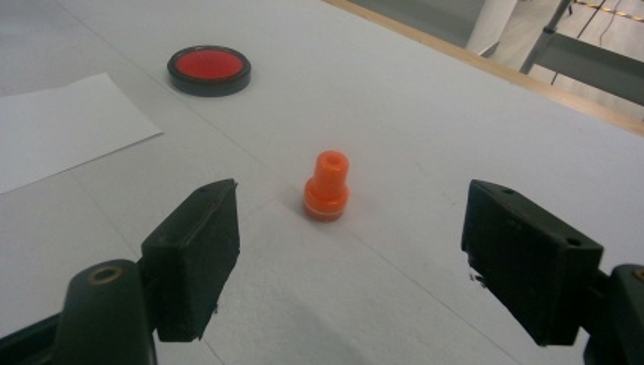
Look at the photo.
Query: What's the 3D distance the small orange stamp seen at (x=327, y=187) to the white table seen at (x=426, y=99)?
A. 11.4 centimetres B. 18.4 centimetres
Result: B
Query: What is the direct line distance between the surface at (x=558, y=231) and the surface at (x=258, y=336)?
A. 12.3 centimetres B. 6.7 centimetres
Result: A
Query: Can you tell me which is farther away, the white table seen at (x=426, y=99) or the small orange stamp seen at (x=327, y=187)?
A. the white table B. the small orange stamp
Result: A
